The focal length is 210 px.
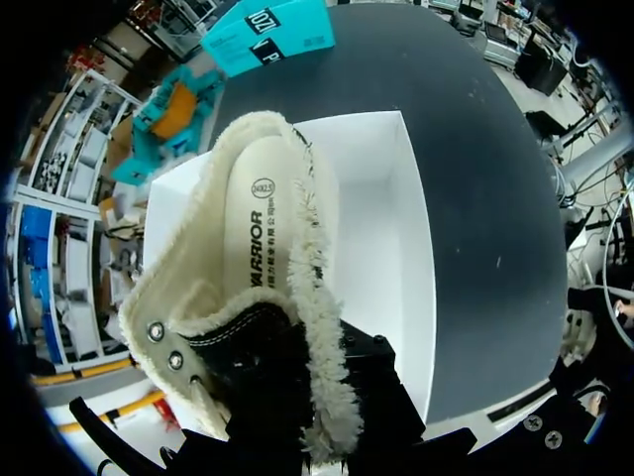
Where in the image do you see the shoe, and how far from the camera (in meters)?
(267, 258), 0.123 meters

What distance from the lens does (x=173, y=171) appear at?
18.2 centimetres

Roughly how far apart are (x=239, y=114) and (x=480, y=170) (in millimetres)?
463

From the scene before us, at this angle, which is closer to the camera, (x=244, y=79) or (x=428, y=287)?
(x=428, y=287)

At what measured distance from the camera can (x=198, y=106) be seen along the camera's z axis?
1197 millimetres

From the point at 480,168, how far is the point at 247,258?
0.340 m

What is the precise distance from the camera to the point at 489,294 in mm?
222

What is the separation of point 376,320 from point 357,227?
4.96 inches

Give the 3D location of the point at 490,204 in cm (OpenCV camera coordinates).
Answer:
(24.9, -5.8, 23.4)

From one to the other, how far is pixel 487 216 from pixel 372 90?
0.286 m

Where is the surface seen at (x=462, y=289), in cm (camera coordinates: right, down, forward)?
(18.8, 6.1, 23.4)

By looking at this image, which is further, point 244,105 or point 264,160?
point 244,105

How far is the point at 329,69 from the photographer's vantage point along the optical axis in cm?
32.2

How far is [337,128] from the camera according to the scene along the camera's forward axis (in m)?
0.154

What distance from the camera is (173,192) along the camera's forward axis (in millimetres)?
230

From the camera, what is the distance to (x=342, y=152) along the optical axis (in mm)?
193

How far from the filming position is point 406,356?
0.203 m

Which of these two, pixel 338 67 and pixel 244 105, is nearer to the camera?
pixel 338 67
